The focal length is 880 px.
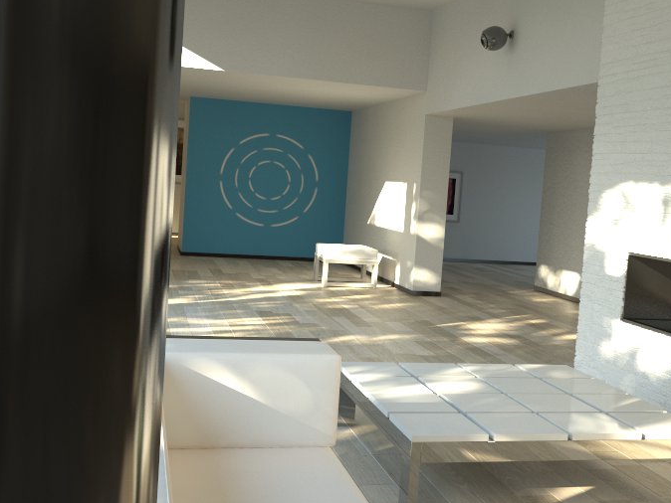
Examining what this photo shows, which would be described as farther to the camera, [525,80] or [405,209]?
[405,209]

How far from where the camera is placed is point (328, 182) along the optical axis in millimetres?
12703

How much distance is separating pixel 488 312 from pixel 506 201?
6230mm

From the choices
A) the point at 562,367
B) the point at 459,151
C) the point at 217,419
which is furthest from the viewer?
the point at 459,151

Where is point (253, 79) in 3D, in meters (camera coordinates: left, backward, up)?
(0.87, -9.42, 1.84)

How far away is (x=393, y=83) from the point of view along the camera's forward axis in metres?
9.26

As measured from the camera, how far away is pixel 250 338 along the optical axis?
2.89 meters

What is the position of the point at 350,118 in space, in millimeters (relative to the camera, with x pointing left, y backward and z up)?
(-224, -12690, 1914)

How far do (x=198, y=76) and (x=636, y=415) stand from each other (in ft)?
23.1

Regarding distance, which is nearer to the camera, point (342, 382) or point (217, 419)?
point (217, 419)

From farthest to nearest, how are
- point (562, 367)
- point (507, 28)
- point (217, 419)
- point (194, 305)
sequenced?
point (194, 305)
point (507, 28)
point (562, 367)
point (217, 419)

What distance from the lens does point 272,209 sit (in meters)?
12.6

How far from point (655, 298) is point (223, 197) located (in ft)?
26.7

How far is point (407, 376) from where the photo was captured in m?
4.04

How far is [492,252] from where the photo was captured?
14.5 metres

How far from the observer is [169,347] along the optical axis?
2.61 metres

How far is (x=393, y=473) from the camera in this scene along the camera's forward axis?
3.60 m

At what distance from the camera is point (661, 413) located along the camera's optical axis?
3609 millimetres

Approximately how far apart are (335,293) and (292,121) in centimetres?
401

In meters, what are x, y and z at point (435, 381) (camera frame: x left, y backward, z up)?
(-0.45, -3.96, -0.58)

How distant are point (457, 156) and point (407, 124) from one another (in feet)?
14.5

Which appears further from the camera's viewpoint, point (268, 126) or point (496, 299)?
point (268, 126)

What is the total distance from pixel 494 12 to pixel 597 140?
2596 mm
